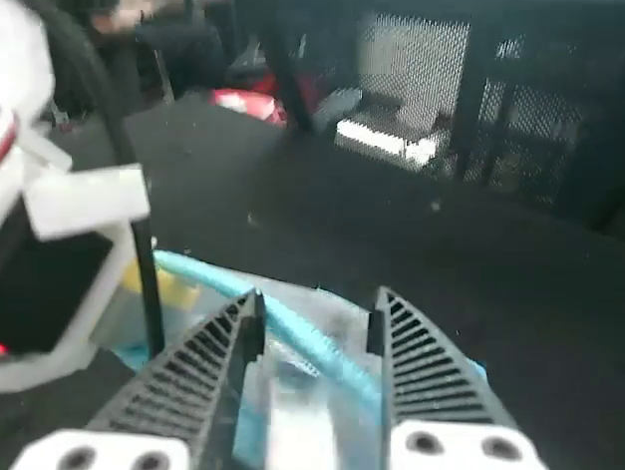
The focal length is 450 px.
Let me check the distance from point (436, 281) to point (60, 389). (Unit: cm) 26.7 cm
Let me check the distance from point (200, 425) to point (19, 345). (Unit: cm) 5.5 cm
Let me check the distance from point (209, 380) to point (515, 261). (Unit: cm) 32.2 cm
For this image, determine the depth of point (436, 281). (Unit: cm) 34.5 cm
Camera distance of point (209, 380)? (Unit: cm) 9.0 cm
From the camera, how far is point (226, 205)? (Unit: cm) 42.5 cm
